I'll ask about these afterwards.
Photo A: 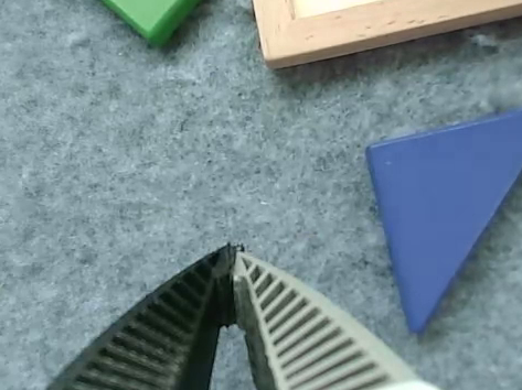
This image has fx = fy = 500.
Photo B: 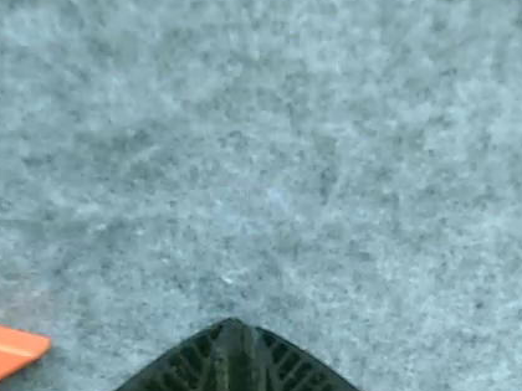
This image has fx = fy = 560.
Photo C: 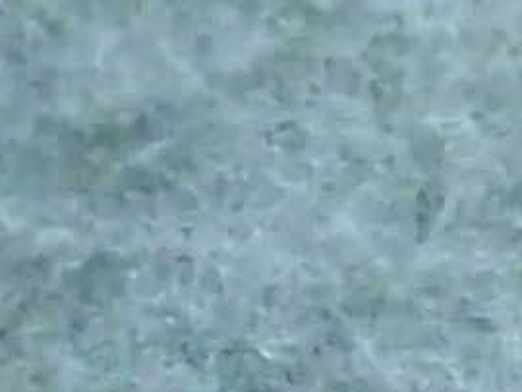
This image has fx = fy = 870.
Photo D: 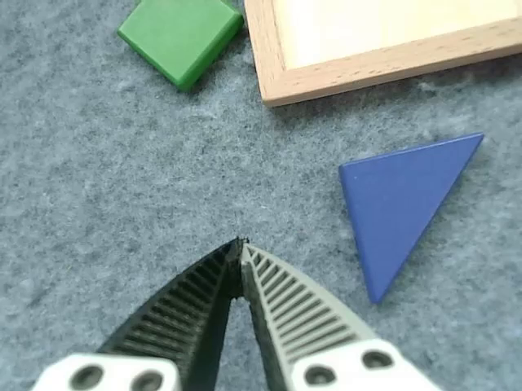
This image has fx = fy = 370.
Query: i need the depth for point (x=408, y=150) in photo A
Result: 120 millimetres from the camera.
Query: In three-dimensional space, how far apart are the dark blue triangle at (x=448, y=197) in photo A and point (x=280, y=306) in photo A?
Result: ~49 millimetres
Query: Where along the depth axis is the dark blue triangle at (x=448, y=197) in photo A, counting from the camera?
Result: I'd say 118 millimetres.
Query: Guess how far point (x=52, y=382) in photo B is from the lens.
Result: Estimated at 119 millimetres.
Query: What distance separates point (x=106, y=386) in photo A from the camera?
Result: Somewhere near 83 millimetres.
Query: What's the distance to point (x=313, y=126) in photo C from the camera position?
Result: Estimated at 110 millimetres.
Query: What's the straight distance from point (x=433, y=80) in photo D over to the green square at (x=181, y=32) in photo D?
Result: It's about 91 millimetres.
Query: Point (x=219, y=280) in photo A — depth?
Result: It's 115 millimetres away.
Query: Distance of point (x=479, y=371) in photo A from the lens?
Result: About 123 millimetres from the camera.
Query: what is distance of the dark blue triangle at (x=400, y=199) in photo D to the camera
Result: Looks like 118 millimetres.
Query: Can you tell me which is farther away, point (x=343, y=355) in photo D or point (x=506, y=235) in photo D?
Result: I think point (x=506, y=235) in photo D.
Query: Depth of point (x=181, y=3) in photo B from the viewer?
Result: Estimated at 108 millimetres.
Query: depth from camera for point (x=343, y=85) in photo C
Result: Somewhere near 109 millimetres.
